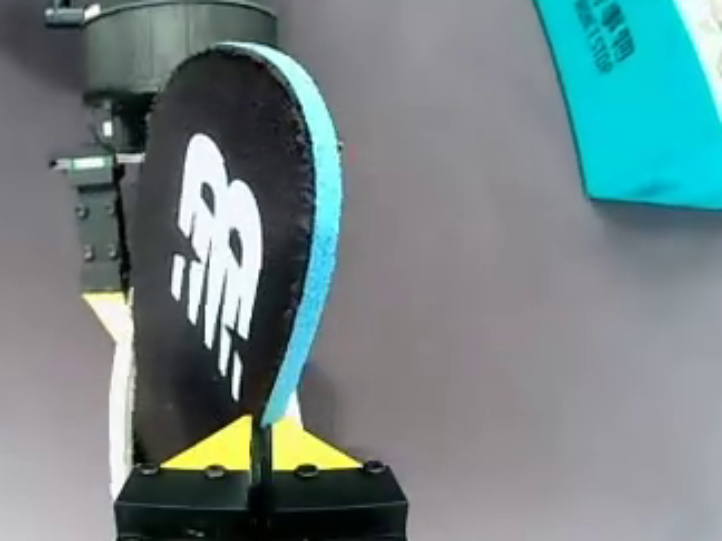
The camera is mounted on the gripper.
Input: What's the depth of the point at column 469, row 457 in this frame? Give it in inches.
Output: Roughly 11.2 inches.
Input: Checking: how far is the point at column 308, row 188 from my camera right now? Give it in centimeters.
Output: Depth: 8.6 centimeters.
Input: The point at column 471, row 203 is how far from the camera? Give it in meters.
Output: 0.307 meters.
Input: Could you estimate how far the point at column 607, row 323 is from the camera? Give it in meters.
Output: It's about 0.326 meters away.
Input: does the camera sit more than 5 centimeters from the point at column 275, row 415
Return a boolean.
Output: True
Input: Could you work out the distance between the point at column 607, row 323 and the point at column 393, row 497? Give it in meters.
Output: Just about 0.306 meters.
